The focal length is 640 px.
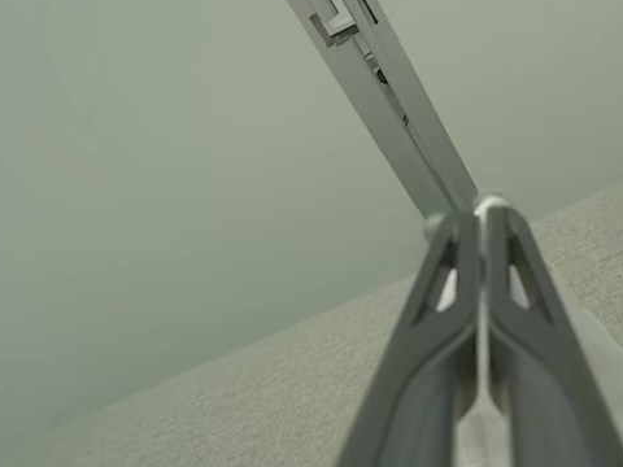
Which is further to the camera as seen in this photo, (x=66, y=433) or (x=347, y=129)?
(x=347, y=129)

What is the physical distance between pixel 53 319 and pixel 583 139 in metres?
0.64

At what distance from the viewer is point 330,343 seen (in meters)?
0.41

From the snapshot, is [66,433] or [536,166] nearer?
[66,433]

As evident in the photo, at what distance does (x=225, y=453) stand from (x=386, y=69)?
0.38m

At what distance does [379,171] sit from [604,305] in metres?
0.41

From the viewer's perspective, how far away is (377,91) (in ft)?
2.08

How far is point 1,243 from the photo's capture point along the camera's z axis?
796 millimetres

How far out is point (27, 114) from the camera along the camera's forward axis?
704 mm

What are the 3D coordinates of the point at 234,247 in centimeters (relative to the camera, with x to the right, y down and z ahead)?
(-8.0, 1.3, 75.7)

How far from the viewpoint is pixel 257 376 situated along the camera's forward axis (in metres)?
0.43

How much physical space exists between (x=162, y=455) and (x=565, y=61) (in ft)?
1.55

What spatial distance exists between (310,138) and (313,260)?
0.495 ft

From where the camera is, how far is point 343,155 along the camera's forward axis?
67.7 cm

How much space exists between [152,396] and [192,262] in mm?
295

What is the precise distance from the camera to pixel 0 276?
821 millimetres

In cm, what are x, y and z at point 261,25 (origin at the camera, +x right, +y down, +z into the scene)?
(-4.5, -19.7, 61.5)

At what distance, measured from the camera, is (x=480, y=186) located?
67.1cm

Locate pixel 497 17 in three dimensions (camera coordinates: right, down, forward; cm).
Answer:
(17.3, -20.4, 56.9)

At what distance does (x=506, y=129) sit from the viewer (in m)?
0.63
